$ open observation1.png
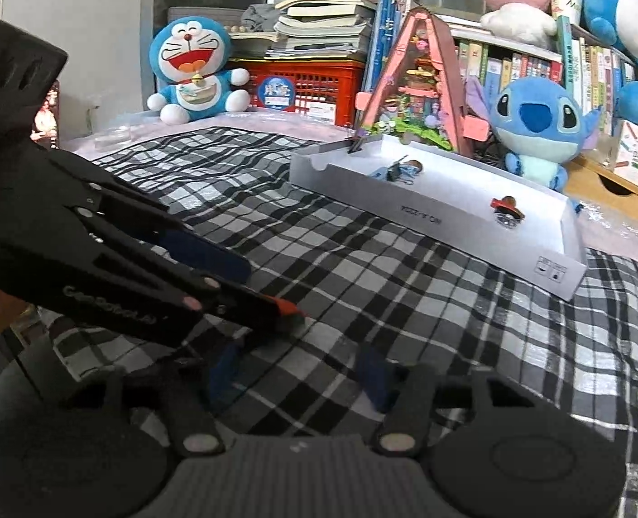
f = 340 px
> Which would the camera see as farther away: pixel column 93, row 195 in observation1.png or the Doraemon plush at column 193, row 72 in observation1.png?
Doraemon plush at column 193, row 72 in observation1.png
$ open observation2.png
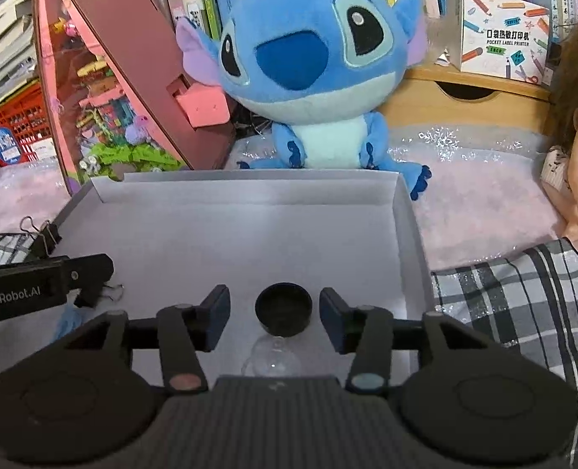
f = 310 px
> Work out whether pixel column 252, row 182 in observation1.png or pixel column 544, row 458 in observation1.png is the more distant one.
pixel column 252, row 182 in observation1.png
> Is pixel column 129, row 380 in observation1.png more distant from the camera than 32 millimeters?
Yep
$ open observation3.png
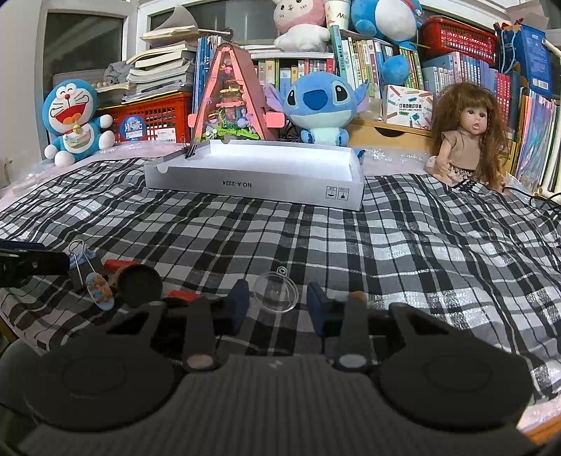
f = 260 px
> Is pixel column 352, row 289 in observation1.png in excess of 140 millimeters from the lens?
Yep
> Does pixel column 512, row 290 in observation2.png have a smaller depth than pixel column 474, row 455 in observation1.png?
Nope
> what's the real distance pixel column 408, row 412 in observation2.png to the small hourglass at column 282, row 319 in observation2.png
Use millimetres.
138
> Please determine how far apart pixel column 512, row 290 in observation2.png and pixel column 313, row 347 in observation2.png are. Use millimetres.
136
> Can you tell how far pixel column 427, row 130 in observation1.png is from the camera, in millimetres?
469
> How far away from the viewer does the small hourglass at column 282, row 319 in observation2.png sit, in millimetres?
182
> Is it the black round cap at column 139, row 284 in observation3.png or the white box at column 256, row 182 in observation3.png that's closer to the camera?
black round cap
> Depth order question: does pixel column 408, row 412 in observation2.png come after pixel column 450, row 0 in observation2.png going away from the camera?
Nope
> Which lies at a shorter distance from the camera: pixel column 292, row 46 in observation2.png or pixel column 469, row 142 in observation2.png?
pixel column 292, row 46 in observation2.png
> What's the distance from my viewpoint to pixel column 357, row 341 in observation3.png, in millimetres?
65
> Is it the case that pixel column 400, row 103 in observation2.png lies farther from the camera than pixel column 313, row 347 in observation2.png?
Yep
